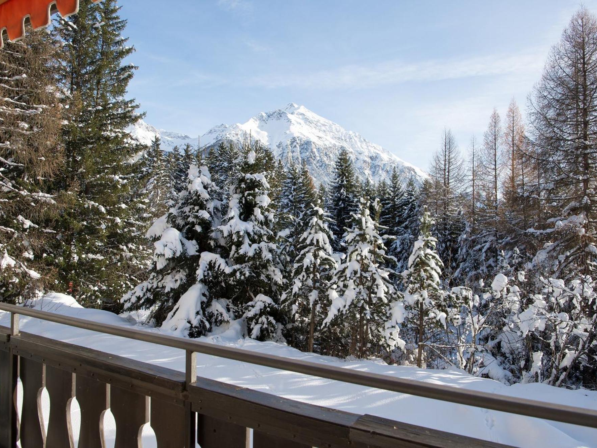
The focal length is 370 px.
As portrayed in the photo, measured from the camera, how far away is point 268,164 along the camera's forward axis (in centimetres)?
2157

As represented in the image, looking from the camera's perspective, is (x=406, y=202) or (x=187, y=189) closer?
(x=187, y=189)

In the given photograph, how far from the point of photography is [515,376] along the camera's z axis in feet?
35.1

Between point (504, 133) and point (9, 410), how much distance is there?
31.3 metres

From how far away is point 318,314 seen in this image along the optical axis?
14573mm

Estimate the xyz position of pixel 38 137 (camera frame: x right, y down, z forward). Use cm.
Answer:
(-889, -297, 1274)

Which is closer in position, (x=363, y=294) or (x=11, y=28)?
(x=11, y=28)

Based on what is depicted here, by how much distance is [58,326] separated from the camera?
9.03 meters

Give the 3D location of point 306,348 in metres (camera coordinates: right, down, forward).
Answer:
(0.37, 5.31, 15.65)

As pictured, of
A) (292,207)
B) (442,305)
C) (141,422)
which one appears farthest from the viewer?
(292,207)

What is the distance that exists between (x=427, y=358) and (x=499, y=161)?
61.8 ft

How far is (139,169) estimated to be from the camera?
800 inches

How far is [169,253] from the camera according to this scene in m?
11.8

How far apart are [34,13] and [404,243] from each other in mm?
28657

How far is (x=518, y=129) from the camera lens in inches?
1052

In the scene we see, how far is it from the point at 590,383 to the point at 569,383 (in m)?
0.46

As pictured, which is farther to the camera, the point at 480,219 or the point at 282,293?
the point at 480,219

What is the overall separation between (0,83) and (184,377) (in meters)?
14.4

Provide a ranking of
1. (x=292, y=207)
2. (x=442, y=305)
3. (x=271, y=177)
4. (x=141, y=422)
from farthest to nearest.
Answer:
(x=292, y=207) → (x=271, y=177) → (x=442, y=305) → (x=141, y=422)

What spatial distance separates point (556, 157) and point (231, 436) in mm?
17053

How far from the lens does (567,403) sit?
561cm

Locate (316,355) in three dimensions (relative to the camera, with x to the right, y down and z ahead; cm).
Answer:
(51, 365, 1021)

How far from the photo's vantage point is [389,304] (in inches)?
542
